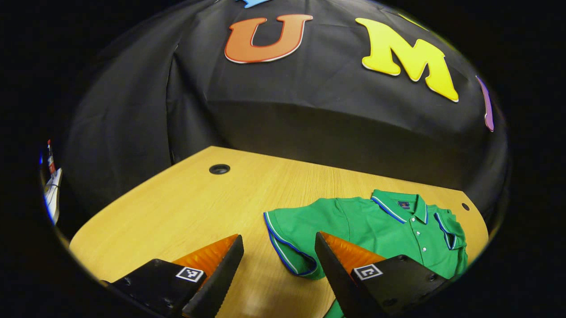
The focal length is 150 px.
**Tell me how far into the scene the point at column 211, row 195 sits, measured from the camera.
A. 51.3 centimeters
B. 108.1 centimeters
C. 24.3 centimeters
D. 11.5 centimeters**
C

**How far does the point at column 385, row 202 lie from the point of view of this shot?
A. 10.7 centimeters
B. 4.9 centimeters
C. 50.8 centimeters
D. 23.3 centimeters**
D

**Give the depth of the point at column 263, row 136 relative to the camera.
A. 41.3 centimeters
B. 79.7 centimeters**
A

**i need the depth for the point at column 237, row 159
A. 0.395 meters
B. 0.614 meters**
A

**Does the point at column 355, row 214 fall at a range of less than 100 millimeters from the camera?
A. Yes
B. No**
B

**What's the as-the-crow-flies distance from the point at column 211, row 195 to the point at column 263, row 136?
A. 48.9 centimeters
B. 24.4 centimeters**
B

